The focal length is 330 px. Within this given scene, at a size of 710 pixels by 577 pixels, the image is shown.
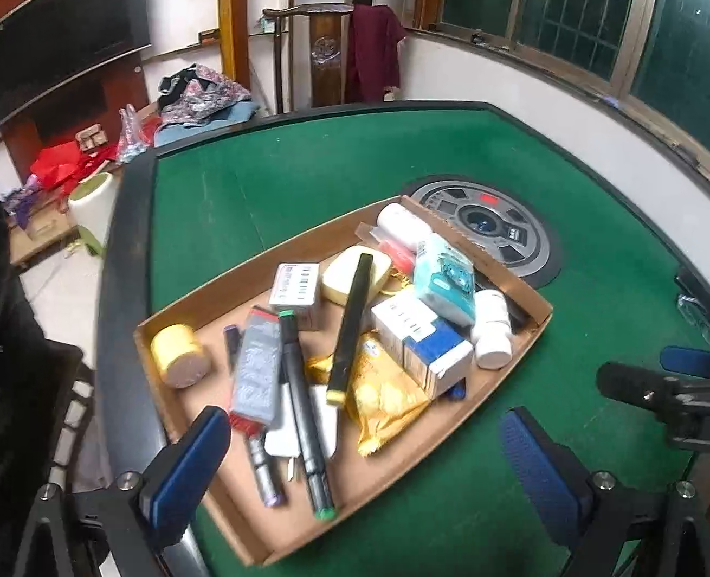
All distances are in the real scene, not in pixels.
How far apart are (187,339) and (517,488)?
0.27 m

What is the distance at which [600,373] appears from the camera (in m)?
0.14

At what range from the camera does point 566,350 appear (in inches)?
10.90

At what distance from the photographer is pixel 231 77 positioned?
1.68 m

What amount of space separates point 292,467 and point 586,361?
286 millimetres

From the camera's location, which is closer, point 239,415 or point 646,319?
point 239,415

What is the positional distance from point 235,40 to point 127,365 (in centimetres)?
206.9

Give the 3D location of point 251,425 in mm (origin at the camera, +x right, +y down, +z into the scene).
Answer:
(-65, 85, 189)

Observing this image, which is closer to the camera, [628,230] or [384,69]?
[628,230]

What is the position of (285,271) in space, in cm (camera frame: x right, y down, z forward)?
(-5.7, -1.4, 27.3)

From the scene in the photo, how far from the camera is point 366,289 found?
25.8cm

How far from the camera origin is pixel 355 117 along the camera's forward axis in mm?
625

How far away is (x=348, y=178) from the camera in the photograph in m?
0.45

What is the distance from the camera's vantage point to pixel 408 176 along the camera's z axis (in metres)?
0.46

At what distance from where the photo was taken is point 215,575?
14.6 cm

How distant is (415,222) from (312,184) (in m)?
0.18

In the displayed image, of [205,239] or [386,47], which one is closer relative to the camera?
[205,239]

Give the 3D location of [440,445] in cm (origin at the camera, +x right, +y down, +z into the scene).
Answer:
(6.3, 11.5, 22.0)

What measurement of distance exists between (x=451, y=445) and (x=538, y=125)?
5.208 ft

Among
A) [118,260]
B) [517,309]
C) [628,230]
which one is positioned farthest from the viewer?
[628,230]

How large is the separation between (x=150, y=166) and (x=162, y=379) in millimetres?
438

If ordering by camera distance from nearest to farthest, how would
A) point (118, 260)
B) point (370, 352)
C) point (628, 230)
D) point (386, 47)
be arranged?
point (370, 352) < point (118, 260) < point (628, 230) < point (386, 47)

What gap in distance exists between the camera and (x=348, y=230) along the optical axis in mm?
336
